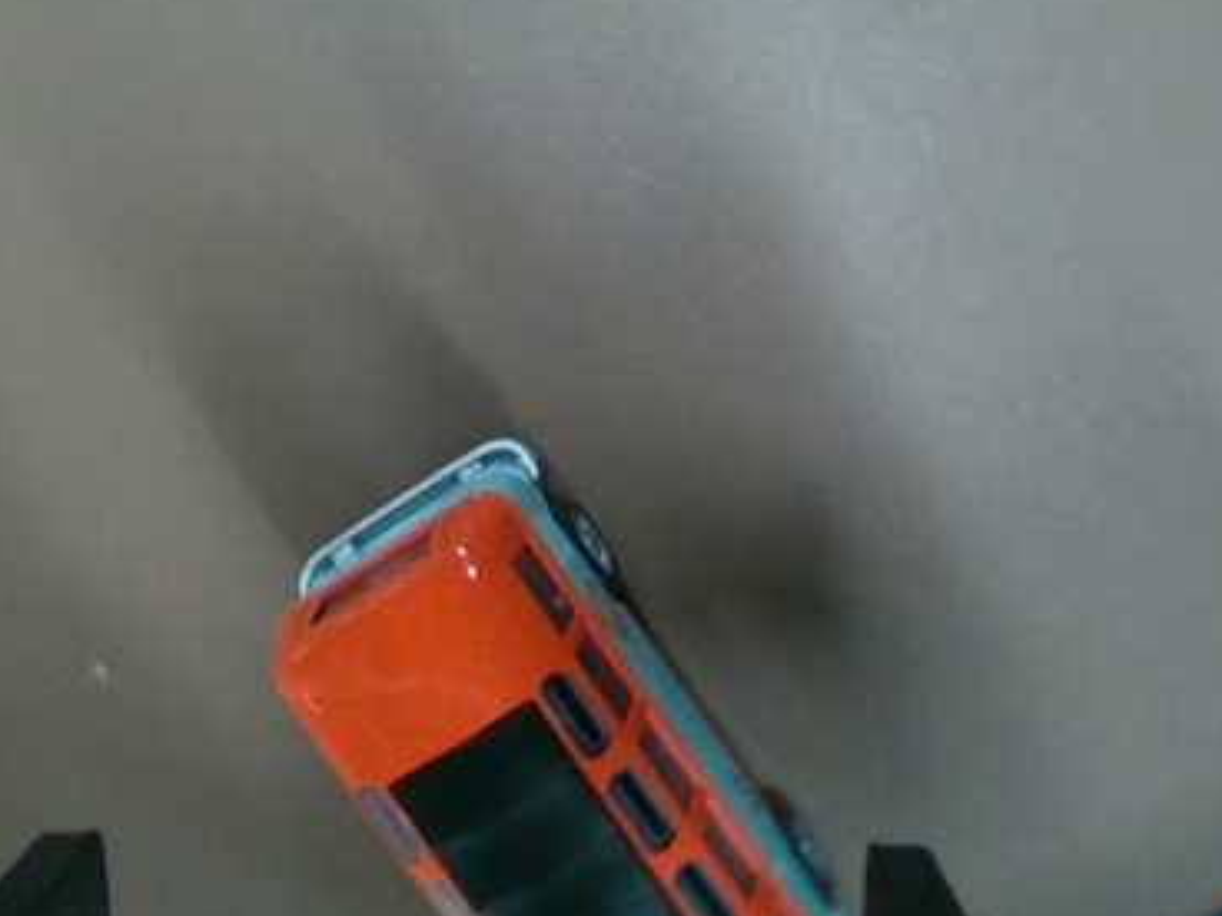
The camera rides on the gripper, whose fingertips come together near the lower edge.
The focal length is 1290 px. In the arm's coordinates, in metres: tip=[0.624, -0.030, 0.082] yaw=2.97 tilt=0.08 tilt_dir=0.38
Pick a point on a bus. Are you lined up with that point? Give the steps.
Bus: pixel (576, 867)
Going straight down, the gripper lands at: (520, 780)
Offset right in the image ~ 0.007 m
Offset up in the image ~ -0.013 m
Image right, in the arm's axes = (cos(yaw), sin(yaw)) = (cos(2.97), sin(2.97)) = (-0.985, 0.171)
Image up, in the arm's axes = (-sin(yaw), cos(yaw)) = (-0.171, -0.985)
Move = offset right * image right + offset up * image up = 0.007 * (-0.985, 0.171) + (-0.013) * (-0.171, -0.985) = (-0.005, 0.014) m
Target = tip + move = (0.624, -0.030) + (-0.005, 0.014) = (0.619, -0.016) m
Length of the move = sqrt((-0.005)**2 + 0.014**2) = 0.015 m
Lined up (within 0.02 m)? 0.015 < 0.02, so yes
